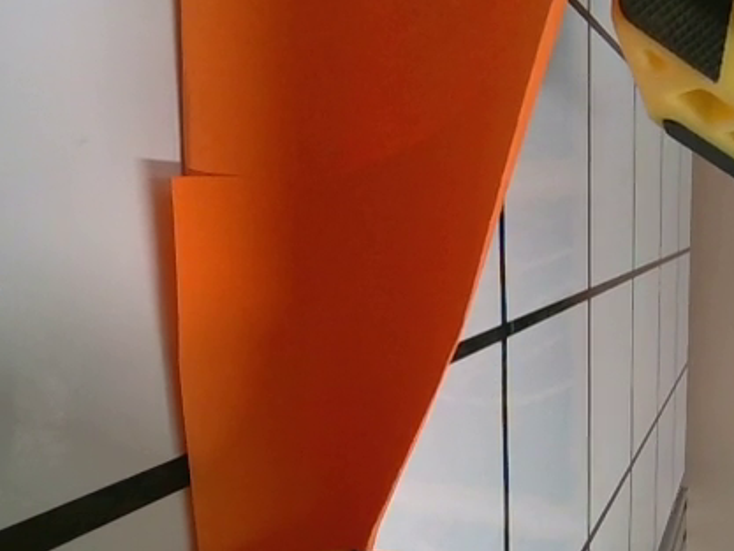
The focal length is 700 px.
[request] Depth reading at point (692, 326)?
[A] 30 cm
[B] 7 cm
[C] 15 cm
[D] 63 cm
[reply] D
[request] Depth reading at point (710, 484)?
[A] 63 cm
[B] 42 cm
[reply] A
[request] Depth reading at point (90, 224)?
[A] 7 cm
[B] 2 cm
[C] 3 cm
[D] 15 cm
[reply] A
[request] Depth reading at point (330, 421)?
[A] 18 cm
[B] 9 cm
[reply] B
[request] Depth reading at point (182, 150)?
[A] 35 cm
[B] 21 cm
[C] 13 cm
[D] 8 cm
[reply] D
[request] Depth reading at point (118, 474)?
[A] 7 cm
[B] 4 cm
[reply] A
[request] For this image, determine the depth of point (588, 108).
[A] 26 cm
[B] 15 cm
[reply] A
